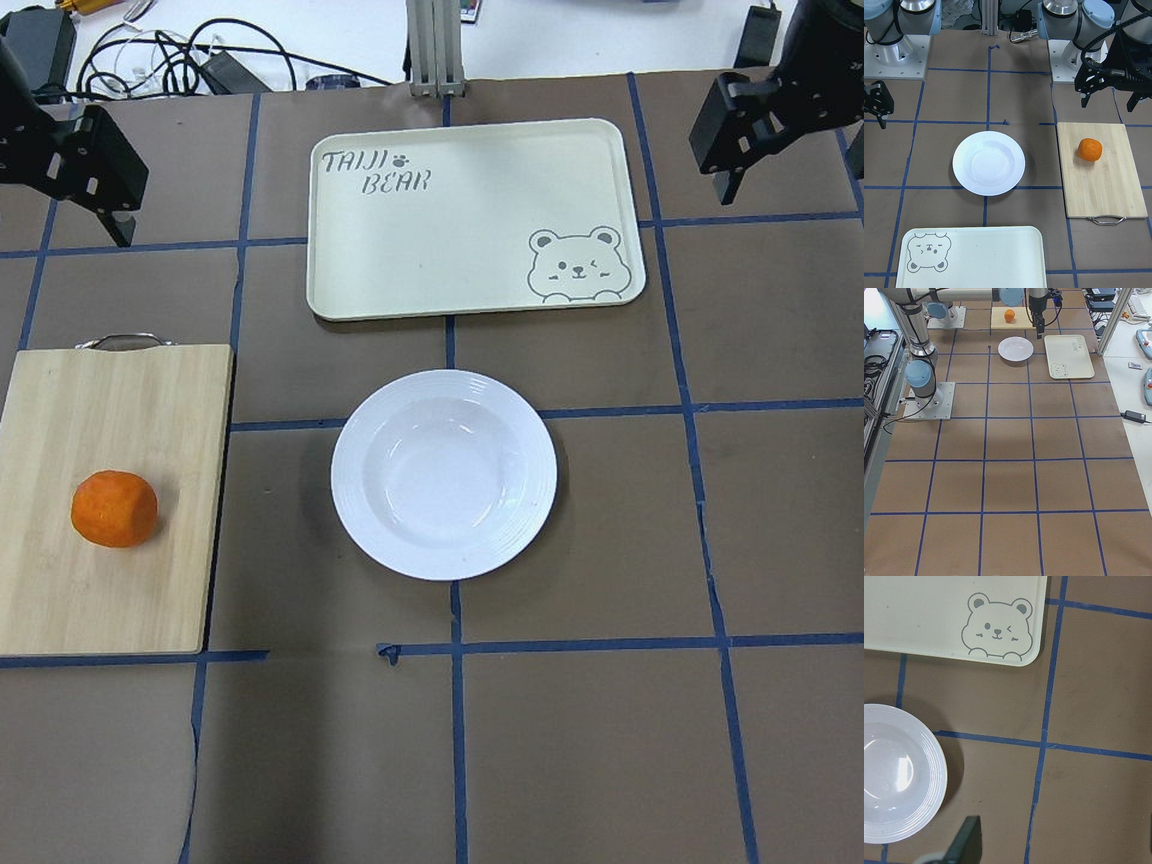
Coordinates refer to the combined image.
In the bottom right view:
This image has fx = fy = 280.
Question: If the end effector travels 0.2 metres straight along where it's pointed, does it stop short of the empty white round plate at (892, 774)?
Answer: Yes

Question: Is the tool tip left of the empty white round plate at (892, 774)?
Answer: No

